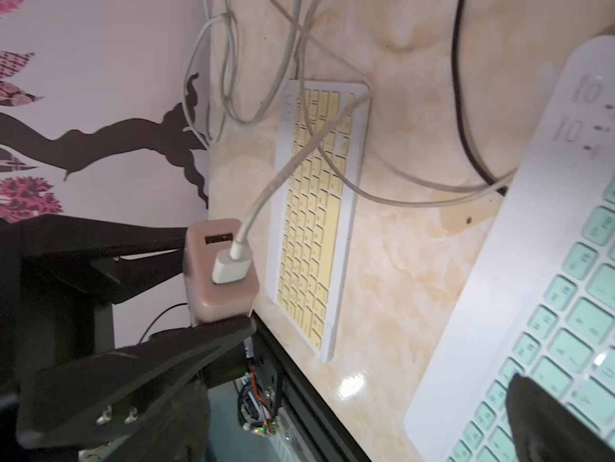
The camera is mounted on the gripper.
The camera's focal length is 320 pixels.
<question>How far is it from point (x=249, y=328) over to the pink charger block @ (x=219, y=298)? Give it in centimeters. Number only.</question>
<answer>2.5</answer>
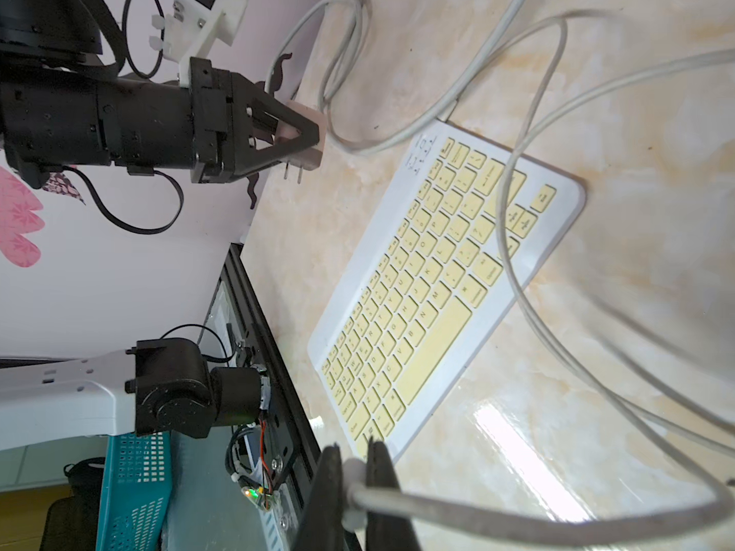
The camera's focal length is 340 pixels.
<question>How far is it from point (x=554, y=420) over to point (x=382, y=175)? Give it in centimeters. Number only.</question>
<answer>22.9</answer>
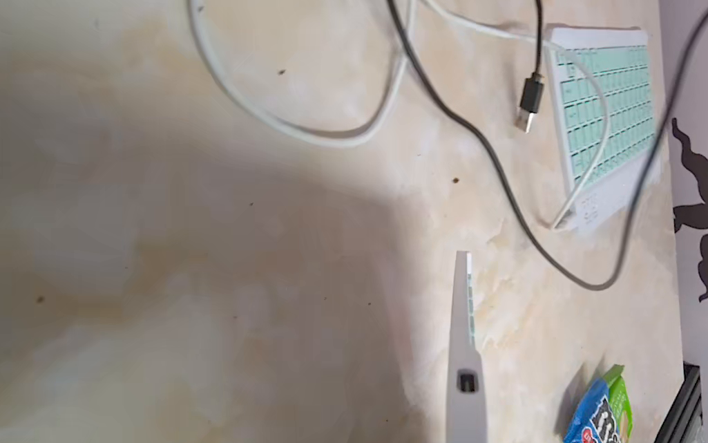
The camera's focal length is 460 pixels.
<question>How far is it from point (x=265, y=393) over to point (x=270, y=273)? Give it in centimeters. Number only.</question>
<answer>4.0</answer>
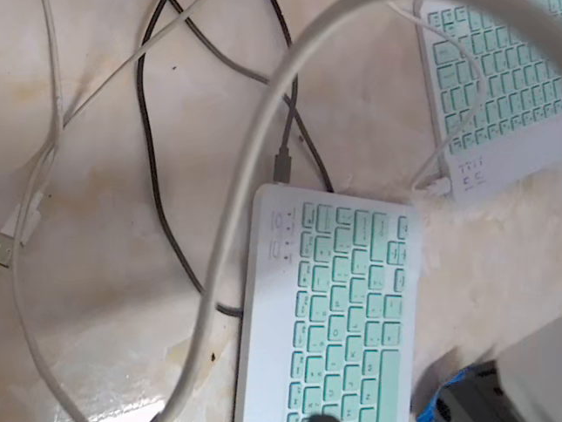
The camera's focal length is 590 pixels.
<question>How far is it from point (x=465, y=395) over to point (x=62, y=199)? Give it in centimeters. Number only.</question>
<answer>18.0</answer>
